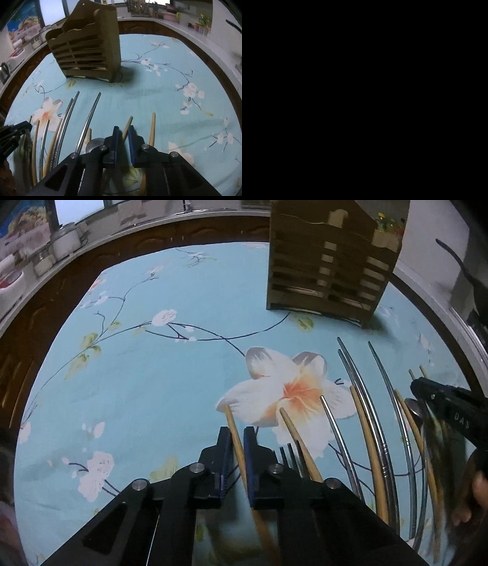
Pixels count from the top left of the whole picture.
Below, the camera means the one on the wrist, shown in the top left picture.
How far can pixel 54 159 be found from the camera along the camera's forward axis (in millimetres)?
99

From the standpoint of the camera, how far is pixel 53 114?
0.155 metres

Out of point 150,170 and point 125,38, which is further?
point 125,38

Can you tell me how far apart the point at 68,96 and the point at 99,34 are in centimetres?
13.4

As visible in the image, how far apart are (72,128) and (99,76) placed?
0.367ft

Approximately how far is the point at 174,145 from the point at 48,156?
0.194 m

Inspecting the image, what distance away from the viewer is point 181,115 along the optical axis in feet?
0.412

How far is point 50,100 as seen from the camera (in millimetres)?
181

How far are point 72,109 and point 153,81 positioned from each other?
0.519 feet

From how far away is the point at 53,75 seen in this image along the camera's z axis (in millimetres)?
250

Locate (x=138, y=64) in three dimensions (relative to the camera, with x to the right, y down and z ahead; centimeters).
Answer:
(4.2, -8.0, 21.8)

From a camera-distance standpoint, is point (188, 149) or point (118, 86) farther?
point (118, 86)

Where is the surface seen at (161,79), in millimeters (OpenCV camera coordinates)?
(82, -39, 180)

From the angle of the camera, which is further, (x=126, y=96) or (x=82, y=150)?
(x=126, y=96)

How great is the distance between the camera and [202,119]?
11.4 centimetres

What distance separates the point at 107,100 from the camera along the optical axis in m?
0.161

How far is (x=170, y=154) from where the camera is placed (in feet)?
0.210

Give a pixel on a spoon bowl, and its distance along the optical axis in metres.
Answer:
(94, 144), 0.113 metres
